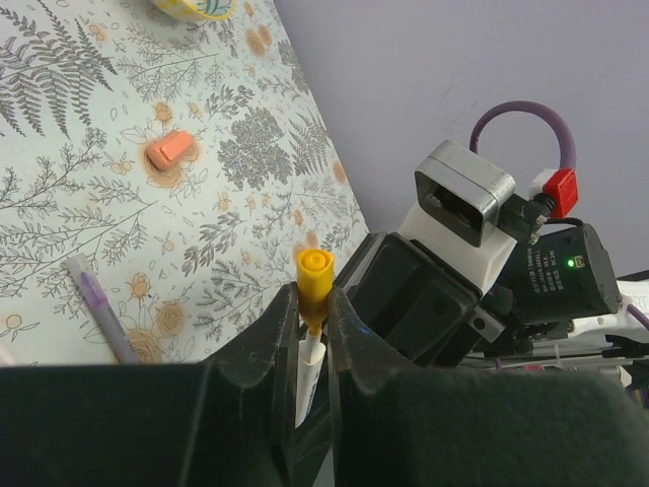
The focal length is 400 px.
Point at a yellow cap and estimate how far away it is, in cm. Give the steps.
Position in the image: (314, 261)
Edge pixels: (299, 292), (329, 292)
Apparent size = 329 - 299 = 30 px
Physical size: about 1.0 cm
Distance from the camera = focal length * physical size / apparent size = 400 * 1.0 / 30 = 13.3 cm
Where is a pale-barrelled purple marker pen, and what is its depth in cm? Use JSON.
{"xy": [77, 264], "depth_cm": 27.6}
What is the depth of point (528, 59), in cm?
56.5
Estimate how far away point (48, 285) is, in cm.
26.3
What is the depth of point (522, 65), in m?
0.572
